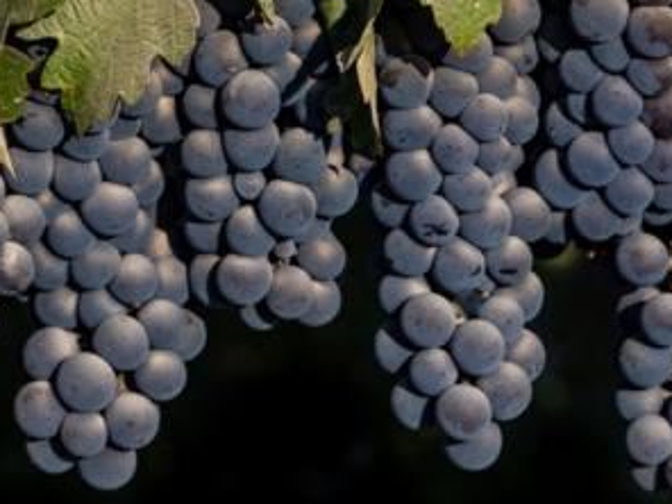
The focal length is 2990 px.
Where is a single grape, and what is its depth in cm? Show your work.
Location: (173, 328)
Endpoints: (141, 307), (203, 346)
Size in the image = sqrt((203 - 141)**2 + (346 - 307)**2) = 73 px
True size ~ 1.9 cm
Depth = focal length * true size / size in the image = 2990 * 1.9 / 73 = 77.8 cm
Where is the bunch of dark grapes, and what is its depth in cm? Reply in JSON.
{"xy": [459, 230], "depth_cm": 77.7}
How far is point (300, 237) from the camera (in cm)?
76.9
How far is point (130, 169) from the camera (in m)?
0.754
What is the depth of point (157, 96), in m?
0.752
